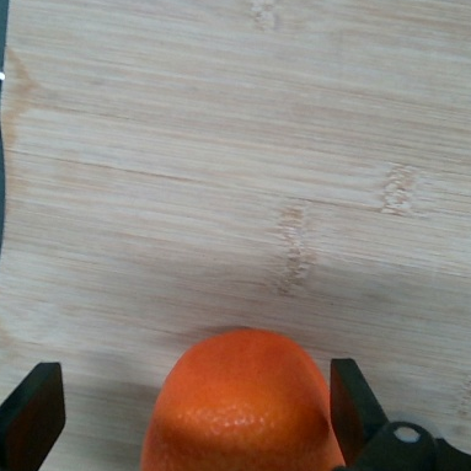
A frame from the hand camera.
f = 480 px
Tell me the gap between the fingertips and the orange @ [242, 418]. No need to be exact.

3 centimeters

